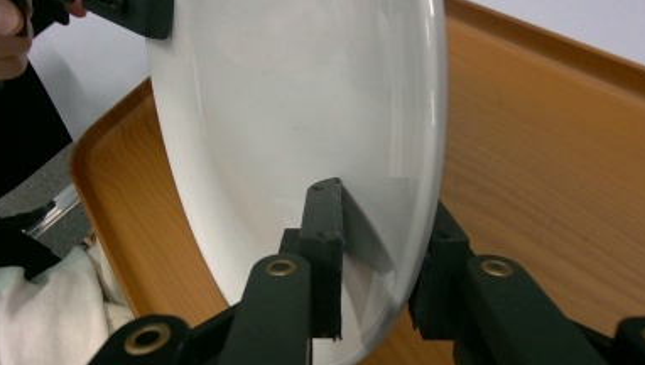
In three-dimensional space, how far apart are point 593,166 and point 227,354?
Just about 7.2 in.

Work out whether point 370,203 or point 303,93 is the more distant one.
Looks like point 303,93.

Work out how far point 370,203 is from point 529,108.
Somewhere around 5.6 in.

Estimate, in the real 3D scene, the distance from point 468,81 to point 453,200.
3.0 in

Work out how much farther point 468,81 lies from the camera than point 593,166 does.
1.7 in more distance.

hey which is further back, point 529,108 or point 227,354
Farther: point 529,108

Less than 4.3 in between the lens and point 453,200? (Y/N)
N.

